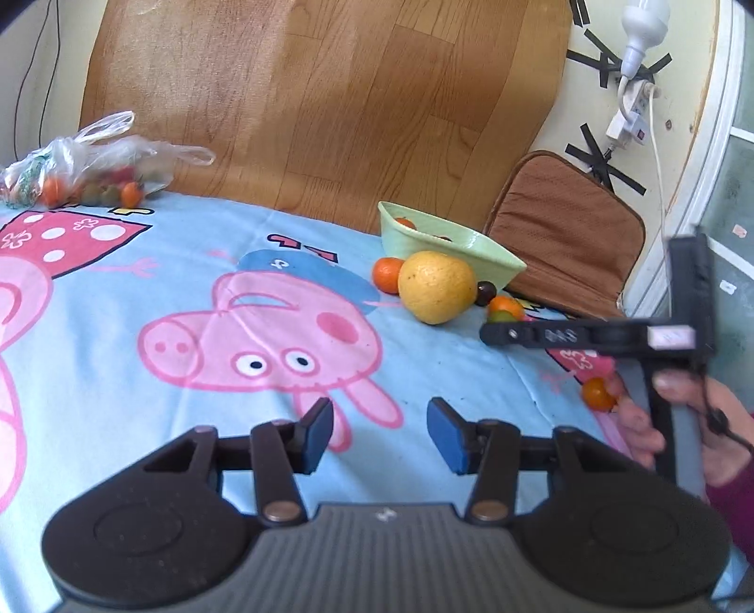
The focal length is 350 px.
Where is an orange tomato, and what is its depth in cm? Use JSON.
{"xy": [386, 269], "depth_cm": 31.6}
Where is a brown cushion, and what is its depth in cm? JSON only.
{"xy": [577, 237], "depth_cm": 56.3}
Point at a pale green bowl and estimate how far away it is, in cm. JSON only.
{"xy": [490, 260], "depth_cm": 35.8}
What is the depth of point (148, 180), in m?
0.342
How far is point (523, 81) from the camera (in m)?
0.402
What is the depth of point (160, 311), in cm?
19.6
